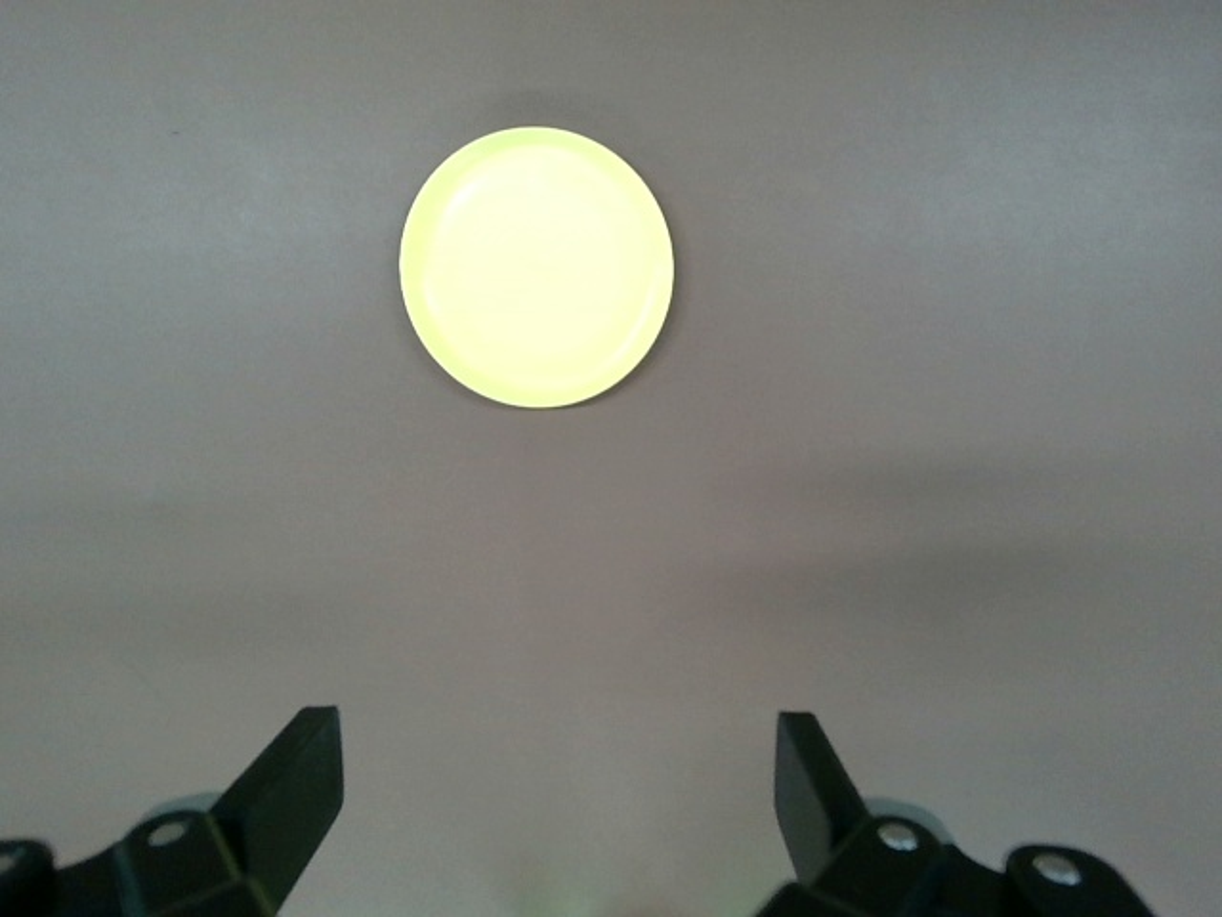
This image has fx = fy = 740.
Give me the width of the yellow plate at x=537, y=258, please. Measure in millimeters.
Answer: 186 millimeters
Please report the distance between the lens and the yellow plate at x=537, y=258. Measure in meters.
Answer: 0.509 meters
